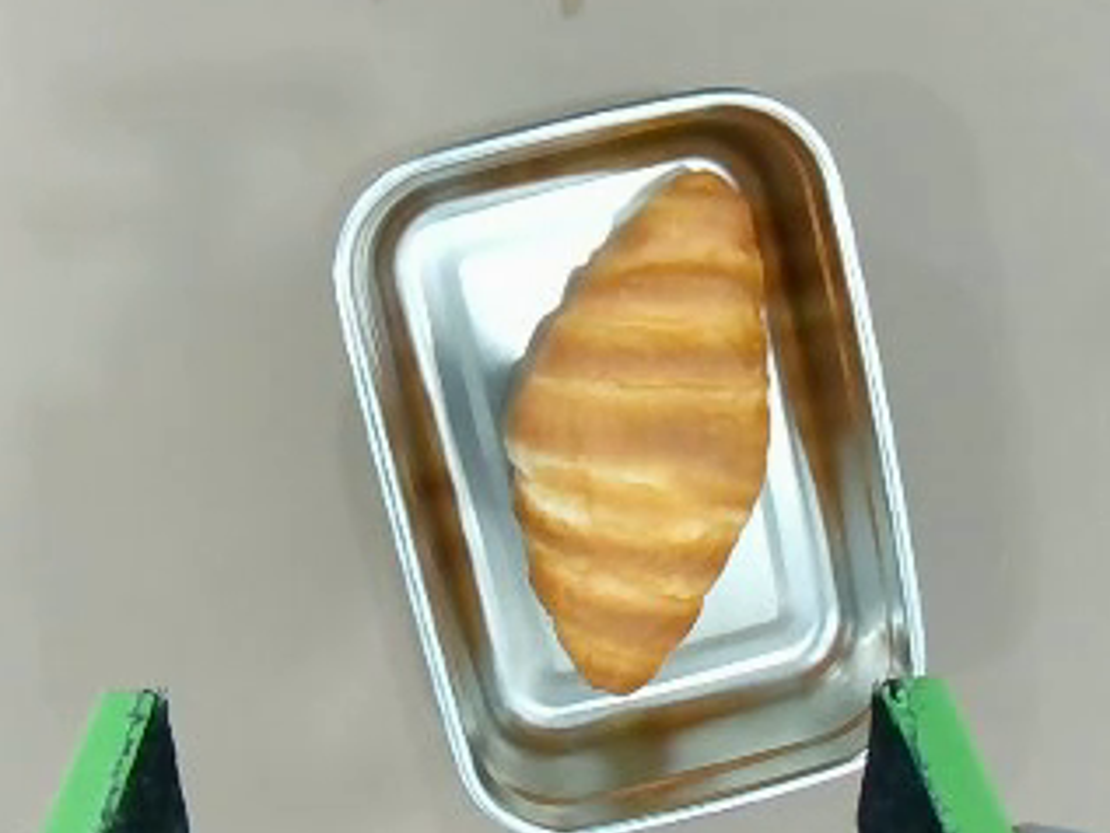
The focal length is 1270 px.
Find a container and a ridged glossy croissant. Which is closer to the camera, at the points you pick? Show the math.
Container: at (467, 239), depth ≈ 35.5 cm
Ridged glossy croissant: at (639, 404), depth ≈ 32.0 cm
Depths: 32.0 < 35.5
Closer to the camera: ridged glossy croissant
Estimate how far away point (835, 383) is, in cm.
34.0
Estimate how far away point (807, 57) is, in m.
0.35
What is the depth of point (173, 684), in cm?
37.4
